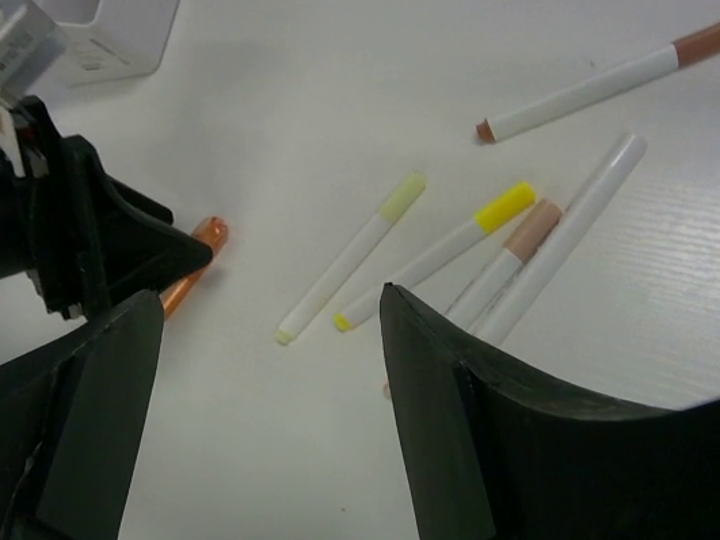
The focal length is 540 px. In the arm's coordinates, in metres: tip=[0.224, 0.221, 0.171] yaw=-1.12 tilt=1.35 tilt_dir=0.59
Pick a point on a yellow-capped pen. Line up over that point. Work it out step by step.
Yellow-capped pen: at (492, 216)
Where the gripper would land: (439, 374)
Error right in the image ≈ 0.039 m
Error up in the image ≈ 0.072 m
Image right, in the arm's axes = (cos(yaw), sin(yaw)) = (cos(-1.12), sin(-1.12)) = (0.436, -0.900)
Image up, in the arm's axes = (-sin(yaw), cos(yaw)) = (0.900, 0.436)
Move = error right × image right + error up × image up = 0.039 × (0.436, -0.900) + 0.072 × (0.900, 0.436) = (0.082, -0.004) m
Target = tip + move = (0.224, 0.221) + (0.082, -0.004) = (0.306, 0.217) m
Distance to move = √(0.082² + (-0.004)²) = 0.082 m
Lined up before moving (within 0.02 m)? 0.082 ≥ 0.02, so no
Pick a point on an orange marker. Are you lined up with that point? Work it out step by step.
Orange marker: at (212, 229)
Where the gripper would land: (439, 374)
Error right in the image ≈ -0.136 m
Error up in the image ≈ 0.107 m
Image right, in the arm's axes = (cos(yaw), sin(yaw)) = (cos(-1.12), sin(-1.12)) = (0.436, -0.900)
Image up, in the arm's axes = (-sin(yaw), cos(yaw)) = (0.900, 0.436)
Move = error right × image right + error up × image up = -0.136 × (0.436, -0.900) + 0.107 × (0.900, 0.436) = (0.037, 0.169) m
Target = tip + move = (0.224, 0.221) + (0.037, 0.169) = (0.261, 0.390) m
Distance to move = √(0.037² + 0.169²) = 0.173 m
Lined up (within 0.02 m)? 0.173 ≥ 0.02, so no
